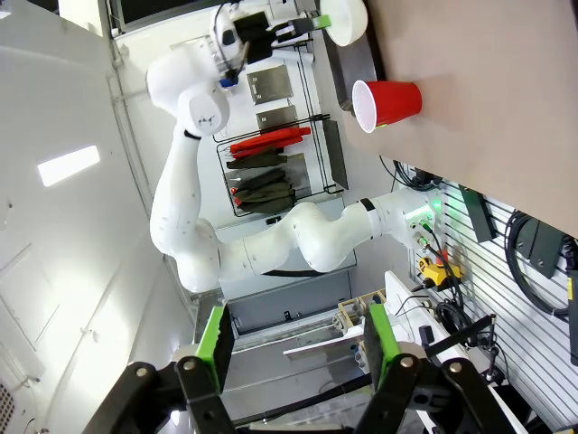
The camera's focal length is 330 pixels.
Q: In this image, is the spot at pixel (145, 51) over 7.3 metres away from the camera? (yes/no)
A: No.
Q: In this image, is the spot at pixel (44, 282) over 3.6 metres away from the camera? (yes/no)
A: No.
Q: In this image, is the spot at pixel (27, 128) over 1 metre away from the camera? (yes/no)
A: Yes.
